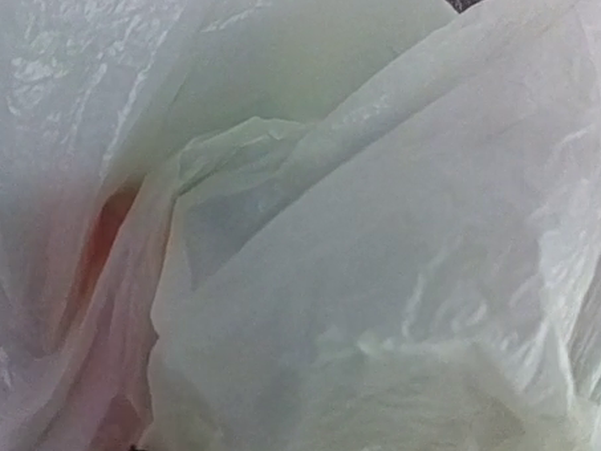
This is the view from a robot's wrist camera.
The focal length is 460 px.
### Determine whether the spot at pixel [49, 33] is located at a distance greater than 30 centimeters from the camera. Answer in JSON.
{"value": false}

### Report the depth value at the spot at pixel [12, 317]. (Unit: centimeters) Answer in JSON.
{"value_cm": 12.3}

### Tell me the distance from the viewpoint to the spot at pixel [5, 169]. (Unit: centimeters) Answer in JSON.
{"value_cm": 12.6}

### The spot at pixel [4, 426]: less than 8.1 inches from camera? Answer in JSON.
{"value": true}

